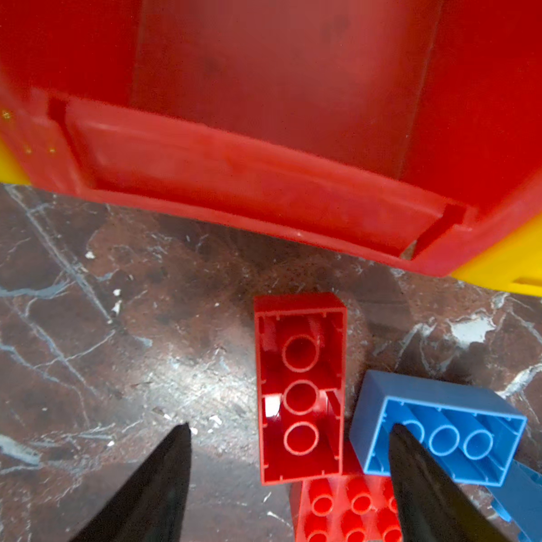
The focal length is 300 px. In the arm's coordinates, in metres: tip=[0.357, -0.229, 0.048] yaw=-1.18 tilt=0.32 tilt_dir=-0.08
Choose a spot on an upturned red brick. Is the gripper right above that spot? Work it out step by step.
Upturned red brick: at (300, 390)
Where the gripper would land: (277, 404)
Gap right in the picture ≈ 0.009 m
Gap up in the picture ≈ 0.005 m
Picture right, in the arm's axes = (cos(yaw), sin(yaw)) = (cos(-1.18), sin(-1.18)) = (0.381, -0.925)
Picture up, in the arm's axes = (-sin(yaw), cos(yaw)) = (0.925, 0.381)
Move = gap right * picture right + gap up * picture up = 0.009 * (0.381, -0.925) + 0.005 * (0.925, 0.381) = (0.008, -0.006) m
Target = tip + move = (0.357, -0.229) + (0.008, -0.006) = (0.365, -0.235) m
Length of the move = sqrt(0.008^2 + (-0.006)^2) = 0.010 m
Lined up (within 0.02 m)? 0.010 < 0.02, so yes
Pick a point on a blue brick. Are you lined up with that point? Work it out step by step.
Blue brick: at (443, 422)
Where the gripper would land: (277, 404)
Gap right in the picture ≈ 0.066 m
Gap up in the picture ≈ -0.011 m
Picture right, in the arm's axes = (cos(yaw), sin(yaw)) = (cos(-1.18), sin(-1.18)) = (0.381, -0.925)
Picture up, in the arm's axes = (-sin(yaw), cos(yaw)) = (0.925, 0.381)
Move = gap right * picture right + gap up * picture up = 0.066 * (0.381, -0.925) + (-0.011) * (0.925, 0.381) = (0.015, -0.065) m
Target = tip + move = (0.357, -0.229) + (0.015, -0.065) = (0.372, -0.294) m
Length of the move = sqrt(0.015^2 + (-0.065)^2) = 0.067 m
Lined up (within 0.02 m)? 0.067 >= 0.02, so no
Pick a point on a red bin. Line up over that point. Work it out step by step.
Red bin: at (255, 173)
Where the gripper would land: (277, 404)
Gap right in the picture ≈ -0.008 m
Gap up in the picture ≈ 0.075 m
Picture right, in the arm's axes = (cos(yaw), sin(yaw)) = (cos(-1.18), sin(-1.18)) = (0.381, -0.925)
Picture up, in the arm's axes = (-sin(yaw), cos(yaw)) = (0.925, 0.381)
Move = gap right * picture right + gap up * picture up = -0.008 * (0.381, -0.925) + 0.075 * (0.925, 0.381) = (0.066, 0.036) m
Target = tip + move = (0.357, -0.229) + (0.066, 0.036) = (0.423, -0.193) m
Length of the move = sqrt(0.066^2 + 0.036^2) = 0.075 m
Lined up to begin with (within 0.02 m)? 0.075 >= 0.02, so no
